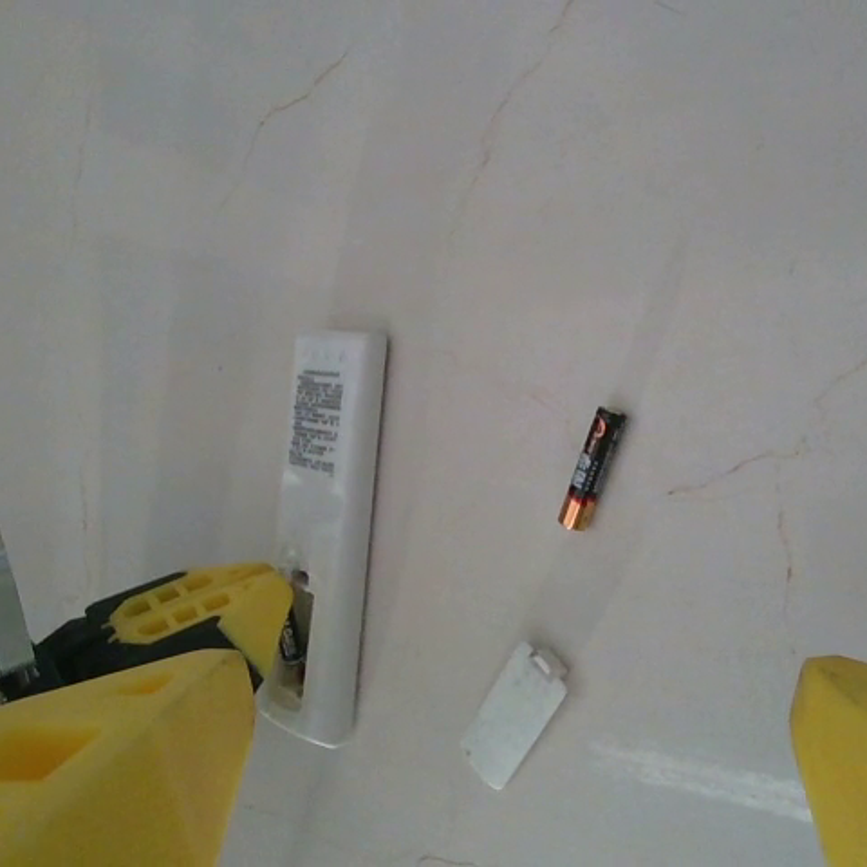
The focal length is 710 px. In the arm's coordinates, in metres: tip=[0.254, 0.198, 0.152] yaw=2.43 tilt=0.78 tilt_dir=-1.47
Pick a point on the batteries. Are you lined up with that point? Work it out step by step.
Batteries: pixel (293, 636)
Going straight down, the gripper lands at: (798, 567)
Offset right in the image ≈ -0.211 m
Offset up in the image ≈ -0.049 m
Image right, in the arm's axes = (cos(yaw), sin(yaw)) = (cos(2.43), sin(2.43)) = (-0.757, 0.653)
Image up, in the arm's axes = (-sin(yaw), cos(yaw)) = (-0.653, -0.757)
Move = offset right × image right + offset up × image up = -0.211 × (-0.757, 0.653) + (-0.049) × (-0.653, -0.757) = (0.192, -0.101) m
Target = tip + move = (0.254, 0.198) + (0.192, -0.101) = (0.446, 0.097) m
Distance to move = √(0.192² + (-0.101)²) = 0.217 m
Lined up (within 0.02 m)? 0.217 ≥ 0.02, so no
